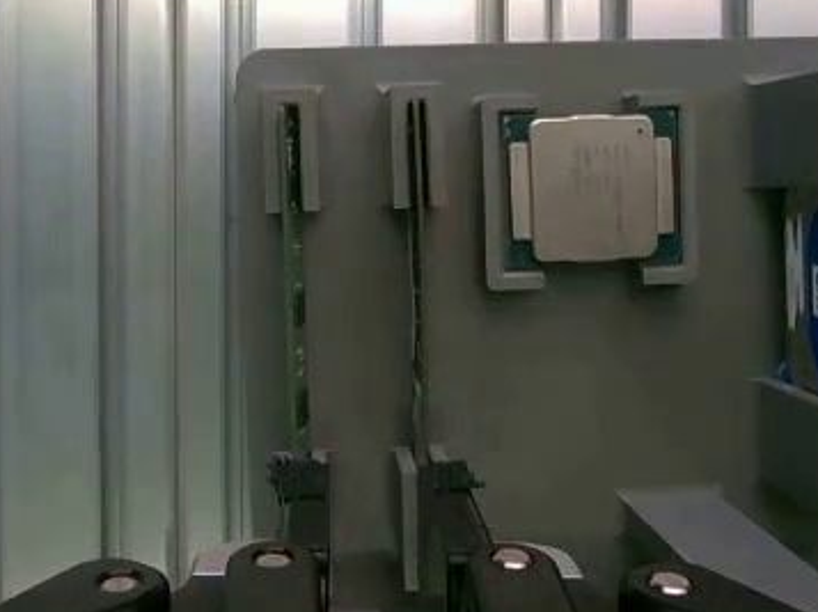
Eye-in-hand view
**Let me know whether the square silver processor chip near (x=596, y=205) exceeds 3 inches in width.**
no

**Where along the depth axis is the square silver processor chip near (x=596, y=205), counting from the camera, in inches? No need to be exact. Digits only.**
11

